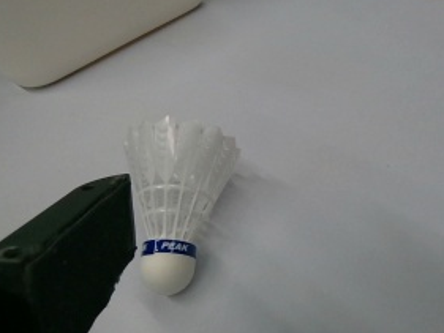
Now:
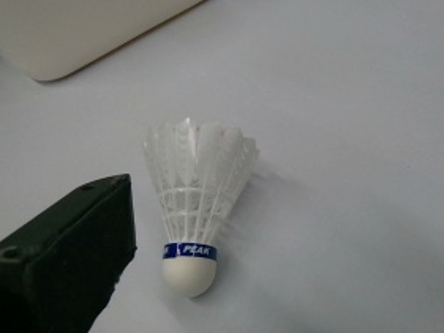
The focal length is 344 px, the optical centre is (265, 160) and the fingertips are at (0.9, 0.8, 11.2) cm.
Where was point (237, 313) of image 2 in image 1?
[216, 310]
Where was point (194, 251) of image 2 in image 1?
[172, 248]
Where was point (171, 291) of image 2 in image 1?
[148, 288]
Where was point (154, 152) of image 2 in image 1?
[133, 150]
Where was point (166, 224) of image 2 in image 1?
[145, 222]
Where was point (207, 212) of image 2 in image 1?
[187, 209]
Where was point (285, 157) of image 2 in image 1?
[267, 157]
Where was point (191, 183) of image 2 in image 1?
[170, 180]
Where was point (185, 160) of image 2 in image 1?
[164, 157]
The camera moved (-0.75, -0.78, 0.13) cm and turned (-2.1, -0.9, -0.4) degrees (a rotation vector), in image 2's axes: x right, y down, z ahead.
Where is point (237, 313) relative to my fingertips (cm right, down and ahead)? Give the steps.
Same point in image 1: (216, 310)
Lens distortion: small
Without the rotation = (216, 310) rotated by (2.1, 0.9, 0.4) degrees = (221, 295)
Disparity in y = 295 - 313 = -18 px
Pixels from centre = 295 - 160 = 135 px
Depth = (focal length * move down - pixels from centre * move ahead) / disparity = (344 * (-0.78) - 135 * 0.13) / (-18) = (-268.32 - 17.55) / (-18) = -285.87 / (-18) = 15.9 cm
Right of the camera = (x - centre x) * depth / focal length = (237 - 265) * 15.9 / 344 = -1.3 cm
Down from the camera = (y - centre y) * depth / focal length = (313 - 160) * 15.9 / 344 = 7.1 cm
From the fingertips = (right, down, depth) - fingertips = (-1.3, 7.1, 15.9) - (0.9, 0.8, 11.2) = (-2.2, 6.3, 4.7) cm
Between the fingers? no
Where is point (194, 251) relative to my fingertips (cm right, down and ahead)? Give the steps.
Same point in image 1: (172, 248)
Lens distortion: small
Without the rotation = (172, 248) rotated by (2.1, 0.9, 0.4) degrees = (178, 234)
Disparity in y = 234 - 251 = -17 px
Pixels from centre = 234 - 160 = 74 px
Depth = (focal length * move down - pixels from centre * move ahead) / disparity = (344 * (-0.78) - 74 * 0.13) / (-17) = (-268.32 - 9.62) / (-17) = -277.94 / (-17) = 16.3 cm
Right of the camera = (x - centre x) * depth / focal length = (194 - 265) * 16.3 / 344 = -3.4 cm
Down from the camera = (y - centre y) * depth / focal length = (251 - 160) * 16.3 / 344 = 4.3 cm
From the fingertips = (right, down, depth) - fingertips = (-3.4, 4.3, 16.3) - (0.9, 0.8, 11.2) = (-4.3, 3.5, 5.1) cm
Between the fingers? no
